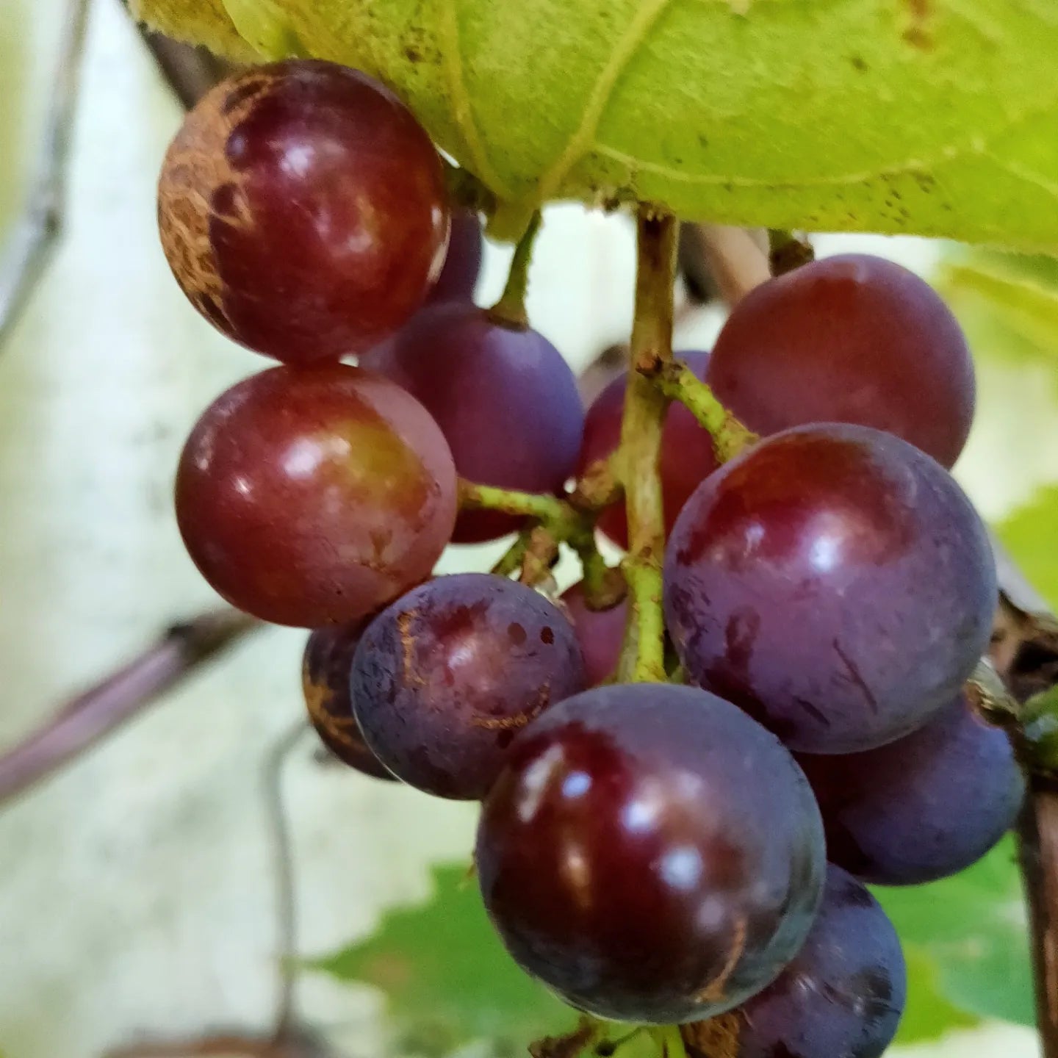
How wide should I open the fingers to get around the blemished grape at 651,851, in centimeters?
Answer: Probably around 1.8 cm.
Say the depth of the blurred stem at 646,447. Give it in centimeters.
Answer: Depth: 10.0 cm.
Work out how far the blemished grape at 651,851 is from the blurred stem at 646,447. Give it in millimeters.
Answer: They're about 32 mm apart.
